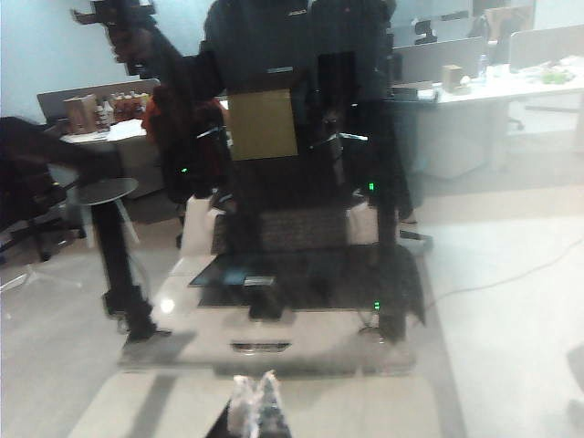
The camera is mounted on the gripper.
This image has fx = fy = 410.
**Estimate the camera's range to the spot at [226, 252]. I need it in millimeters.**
1326 millimeters or so.

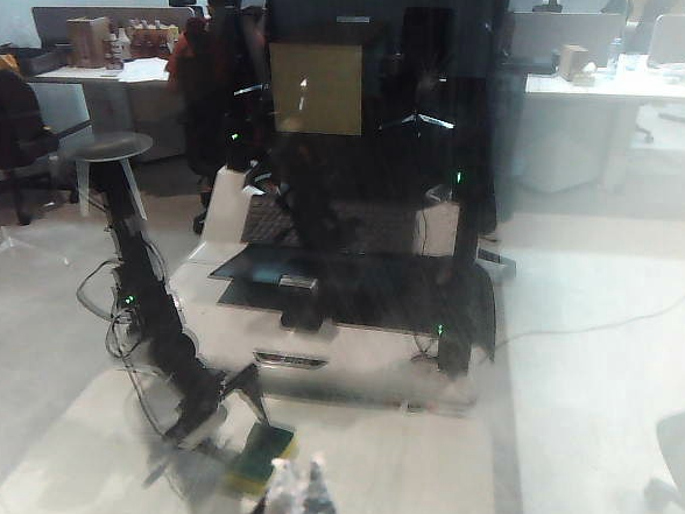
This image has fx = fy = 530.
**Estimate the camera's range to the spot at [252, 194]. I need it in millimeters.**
1412 millimeters or so.

